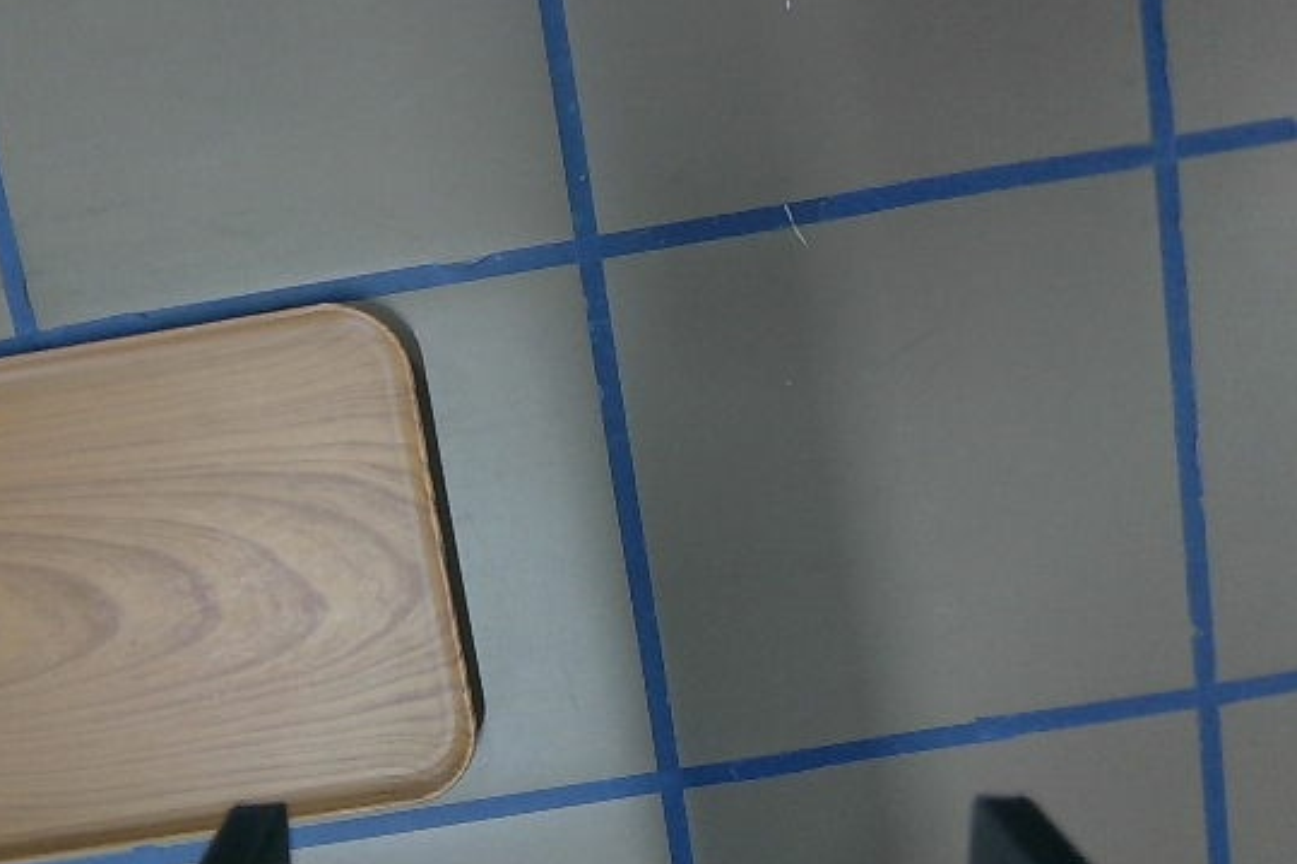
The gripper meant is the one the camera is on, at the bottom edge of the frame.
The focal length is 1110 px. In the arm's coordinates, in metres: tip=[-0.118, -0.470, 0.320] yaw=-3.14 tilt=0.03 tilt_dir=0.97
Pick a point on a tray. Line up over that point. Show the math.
Tray: pixel (92, 593)
Where the gripper would land: (579, 461)
Offset right in the picture ~ -0.213 m
Offset up in the picture ~ -0.058 m
Picture right, in the arm's axes = (cos(yaw), sin(yaw)) = (cos(-3.14), sin(-3.14)) = (-1.000, -0.002)
Picture up, in the arm's axes = (-sin(yaw), cos(yaw)) = (0.002, -1.000)
Move = offset right * picture right + offset up * picture up = -0.213 * (-1.000, -0.002) + (-0.058) * (0.002, -1.000) = (0.213, 0.058) m
Goal = tip + move = (-0.118, -0.470) + (0.213, 0.058) = (0.095, -0.412) m
Distance to move = sqrt(0.213**2 + 0.058**2) = 0.221 m
Lined up before the move (within 0.02 m)? 0.221 >= 0.02, so no
